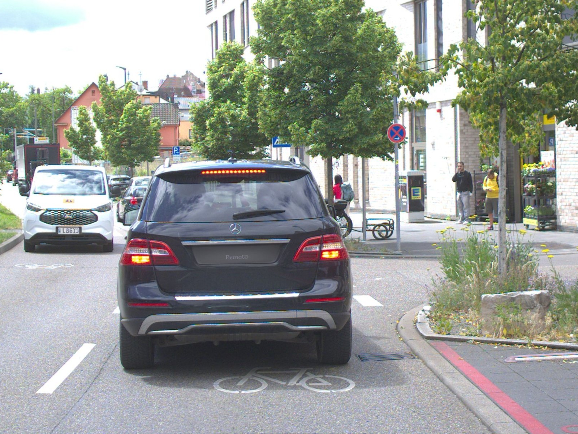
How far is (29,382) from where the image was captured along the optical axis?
960 centimetres

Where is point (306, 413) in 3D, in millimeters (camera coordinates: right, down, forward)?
(115, 1316, 8361)

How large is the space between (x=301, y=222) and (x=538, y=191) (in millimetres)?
23319

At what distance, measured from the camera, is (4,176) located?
49.0 m

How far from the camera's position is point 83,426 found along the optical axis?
311 inches

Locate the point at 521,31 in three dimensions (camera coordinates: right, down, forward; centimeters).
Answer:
(240, -190, 1276)

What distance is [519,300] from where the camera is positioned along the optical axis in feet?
37.5

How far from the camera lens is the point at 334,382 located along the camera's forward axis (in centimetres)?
976

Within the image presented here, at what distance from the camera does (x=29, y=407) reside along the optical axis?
8649 mm

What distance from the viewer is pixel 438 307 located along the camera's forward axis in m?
14.1

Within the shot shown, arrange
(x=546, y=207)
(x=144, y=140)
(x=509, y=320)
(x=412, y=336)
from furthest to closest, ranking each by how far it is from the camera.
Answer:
(x=144, y=140) > (x=546, y=207) > (x=412, y=336) > (x=509, y=320)

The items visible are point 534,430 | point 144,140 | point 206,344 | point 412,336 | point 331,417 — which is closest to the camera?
point 534,430

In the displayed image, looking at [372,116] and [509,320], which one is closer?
[509,320]

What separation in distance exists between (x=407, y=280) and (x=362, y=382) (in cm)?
1013

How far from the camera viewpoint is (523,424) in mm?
7705

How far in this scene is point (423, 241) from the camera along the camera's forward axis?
28.8m

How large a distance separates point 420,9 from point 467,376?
32184 mm

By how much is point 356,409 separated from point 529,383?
1.42 meters

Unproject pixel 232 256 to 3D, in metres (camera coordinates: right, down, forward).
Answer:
(-0.43, 0.30, 9.35)

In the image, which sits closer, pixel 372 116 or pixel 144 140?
pixel 372 116

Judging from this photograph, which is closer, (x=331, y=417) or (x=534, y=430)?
(x=534, y=430)

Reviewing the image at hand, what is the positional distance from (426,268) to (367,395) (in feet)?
44.2

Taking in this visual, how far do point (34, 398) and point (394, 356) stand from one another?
3449 millimetres
